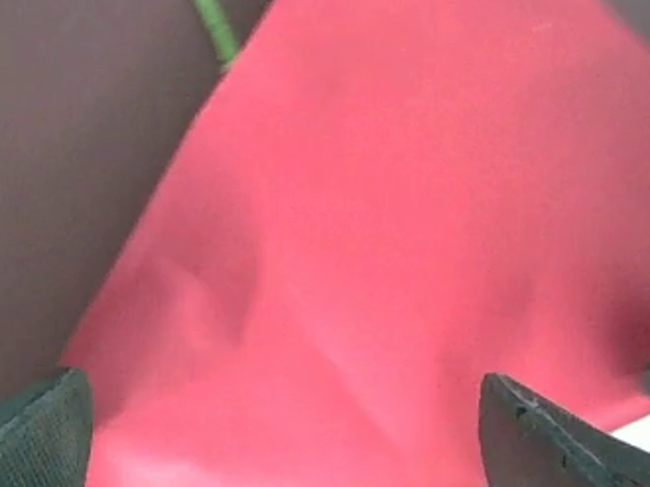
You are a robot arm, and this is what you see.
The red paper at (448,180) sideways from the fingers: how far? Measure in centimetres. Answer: 5.9 cm right, approximately.
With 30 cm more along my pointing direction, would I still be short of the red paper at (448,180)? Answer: no
